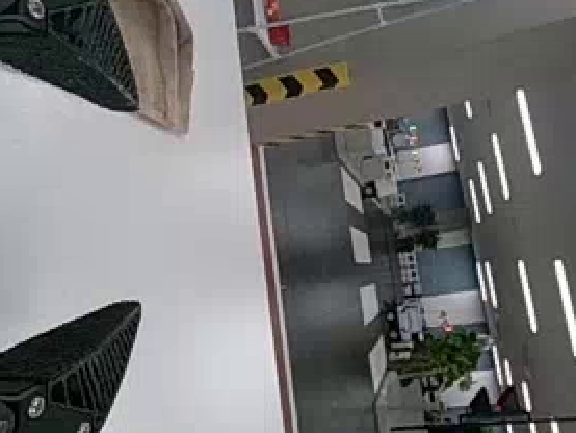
farther item, the spot at pixel (325, 390) vs the spot at pixel (406, 90): The spot at pixel (325, 390).
the spot at pixel (373, 369) depth estimate: 6.59 m.
shallower of the spot at pixel (344, 128) and the spot at pixel (11, 263): The spot at pixel (11, 263).
closer one (the spot at pixel (298, 63), the spot at pixel (387, 163)): The spot at pixel (298, 63).
real distance the spot at pixel (344, 128) to the spot at pixel (387, 163): 6.32 m.
